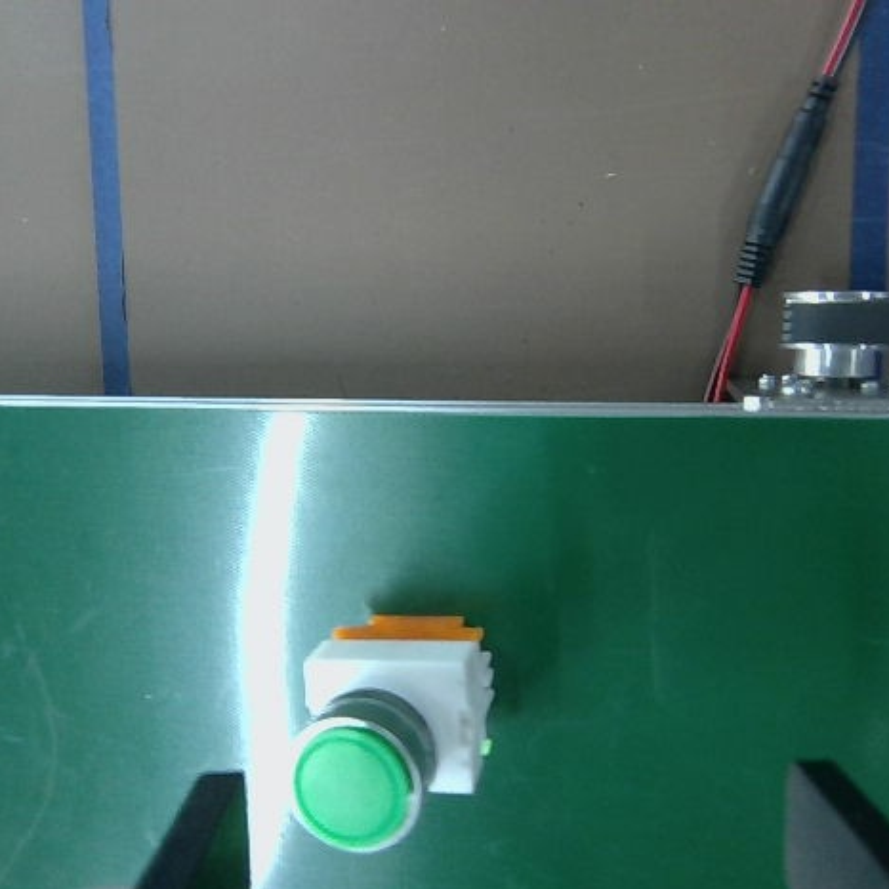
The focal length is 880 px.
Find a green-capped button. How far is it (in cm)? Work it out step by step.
Pixel: (353, 786)
Opposite edges: (355, 727), (355, 849)
Size in pixels = 849 − 727 = 122 px
Physical size ≈ 2.8 cm
Distance from the camera = focal length × physical size ÷ size in pixels = 880 × 2.8 ÷ 122 = 20.2 cm
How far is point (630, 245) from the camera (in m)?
0.268
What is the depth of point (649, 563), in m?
0.211
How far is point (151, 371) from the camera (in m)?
0.307
